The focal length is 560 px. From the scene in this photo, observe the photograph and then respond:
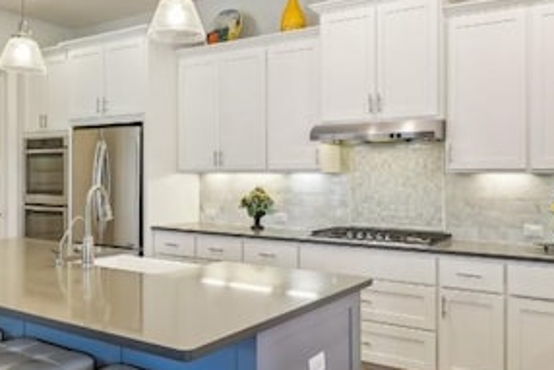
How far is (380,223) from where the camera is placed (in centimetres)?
420

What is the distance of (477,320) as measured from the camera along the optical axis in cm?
327

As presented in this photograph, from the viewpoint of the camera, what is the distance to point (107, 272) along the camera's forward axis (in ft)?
7.84

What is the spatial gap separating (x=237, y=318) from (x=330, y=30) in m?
2.84

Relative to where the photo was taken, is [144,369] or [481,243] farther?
[481,243]

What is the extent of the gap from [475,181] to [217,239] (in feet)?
6.30

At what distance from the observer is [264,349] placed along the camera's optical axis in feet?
5.61

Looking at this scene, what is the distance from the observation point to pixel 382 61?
377 cm

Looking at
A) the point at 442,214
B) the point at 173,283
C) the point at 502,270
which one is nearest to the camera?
the point at 173,283

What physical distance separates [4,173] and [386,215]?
3.71 meters

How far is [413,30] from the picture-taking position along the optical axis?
3.65 metres

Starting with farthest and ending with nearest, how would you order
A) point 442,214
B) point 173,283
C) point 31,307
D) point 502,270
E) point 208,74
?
1. point 208,74
2. point 442,214
3. point 502,270
4. point 173,283
5. point 31,307

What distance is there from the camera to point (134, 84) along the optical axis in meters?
4.68

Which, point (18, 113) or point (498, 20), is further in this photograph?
point (18, 113)

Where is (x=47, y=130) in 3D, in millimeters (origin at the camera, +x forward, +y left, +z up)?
(5303, 2236, 526)

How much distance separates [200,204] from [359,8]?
230 centimetres

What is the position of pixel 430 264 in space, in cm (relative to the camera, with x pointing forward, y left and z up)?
(340, -92, -48)

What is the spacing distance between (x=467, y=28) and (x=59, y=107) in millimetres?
3702

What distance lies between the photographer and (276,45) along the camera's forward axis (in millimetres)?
4355

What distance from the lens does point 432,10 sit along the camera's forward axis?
359 centimetres

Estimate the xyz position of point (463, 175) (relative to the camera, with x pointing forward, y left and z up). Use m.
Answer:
(3.85, -1.27, 0.07)

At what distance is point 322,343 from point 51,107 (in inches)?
167
